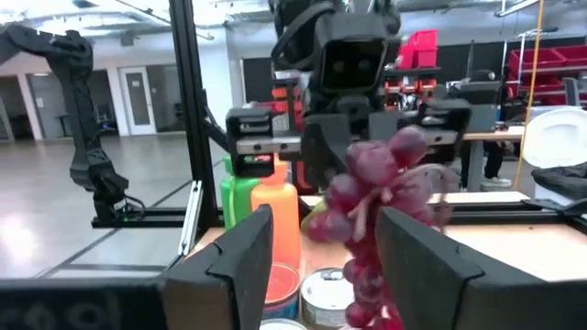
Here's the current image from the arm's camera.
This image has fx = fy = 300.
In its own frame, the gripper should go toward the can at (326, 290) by 1.2 inches to the right and 8.7 inches down.
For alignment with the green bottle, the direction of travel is left.
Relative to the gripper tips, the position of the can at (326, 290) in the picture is lower.
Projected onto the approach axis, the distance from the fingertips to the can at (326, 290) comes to 7.9 inches.
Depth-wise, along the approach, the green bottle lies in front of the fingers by 13.8 inches.
